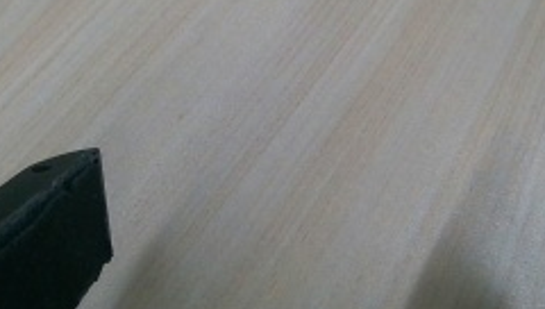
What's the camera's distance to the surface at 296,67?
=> roughly 13.2 cm
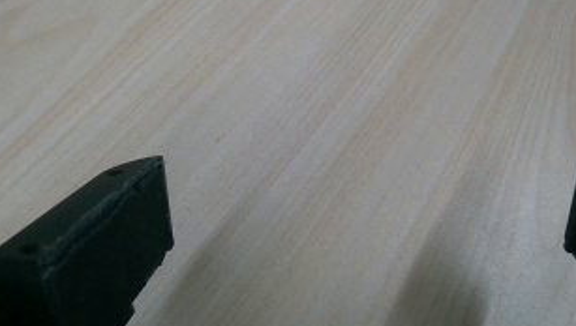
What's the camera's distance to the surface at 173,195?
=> roughly 12.1 cm
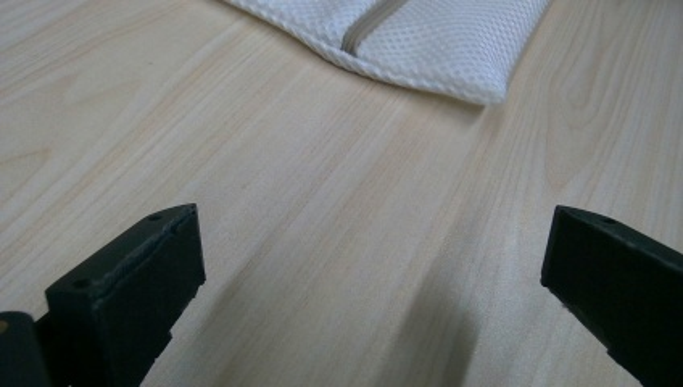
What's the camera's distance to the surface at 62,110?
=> roughly 13.3 cm
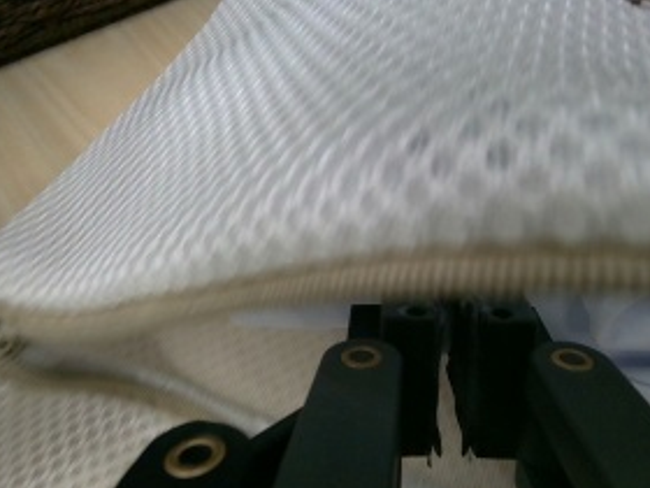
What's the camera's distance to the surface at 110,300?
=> roughly 8.2 cm
